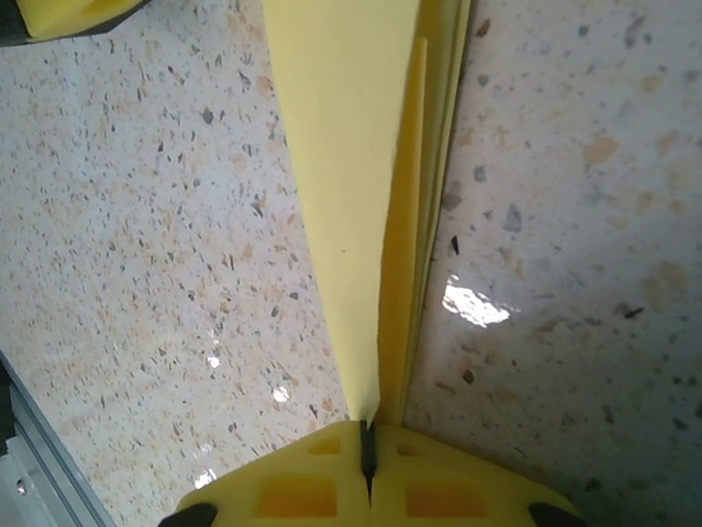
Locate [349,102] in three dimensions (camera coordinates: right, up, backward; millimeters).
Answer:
(0, 24, -75)

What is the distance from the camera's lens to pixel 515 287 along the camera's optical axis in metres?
0.069

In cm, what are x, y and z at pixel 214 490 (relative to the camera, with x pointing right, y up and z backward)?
(-1.8, -3.0, -6.6)

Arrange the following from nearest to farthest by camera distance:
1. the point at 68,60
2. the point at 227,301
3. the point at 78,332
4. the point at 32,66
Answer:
the point at 227,301 < the point at 68,60 < the point at 32,66 < the point at 78,332

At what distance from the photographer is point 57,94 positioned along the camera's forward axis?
163 millimetres

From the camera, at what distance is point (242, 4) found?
94 millimetres

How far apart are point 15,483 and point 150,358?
0.878ft

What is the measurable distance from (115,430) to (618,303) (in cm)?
19.1

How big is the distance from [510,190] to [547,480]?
0.042 meters

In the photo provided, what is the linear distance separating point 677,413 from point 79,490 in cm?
27.2

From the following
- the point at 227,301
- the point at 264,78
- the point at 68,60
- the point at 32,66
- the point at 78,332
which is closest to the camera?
the point at 264,78

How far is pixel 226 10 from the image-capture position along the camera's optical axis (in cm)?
9.8

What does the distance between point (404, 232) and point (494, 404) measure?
0.096ft

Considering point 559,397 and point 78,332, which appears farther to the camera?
point 78,332

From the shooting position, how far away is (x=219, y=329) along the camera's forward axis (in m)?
0.124

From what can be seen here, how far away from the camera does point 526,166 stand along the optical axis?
64 mm

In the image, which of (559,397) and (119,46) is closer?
(559,397)

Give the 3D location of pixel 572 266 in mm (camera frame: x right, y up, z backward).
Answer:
(28, 0, -63)

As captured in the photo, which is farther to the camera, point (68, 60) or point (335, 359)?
point (68, 60)

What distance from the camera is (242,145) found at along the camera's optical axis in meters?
0.103

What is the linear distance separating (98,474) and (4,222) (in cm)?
12.5

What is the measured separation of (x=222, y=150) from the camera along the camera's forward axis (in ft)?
0.355

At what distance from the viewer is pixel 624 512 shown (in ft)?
0.211
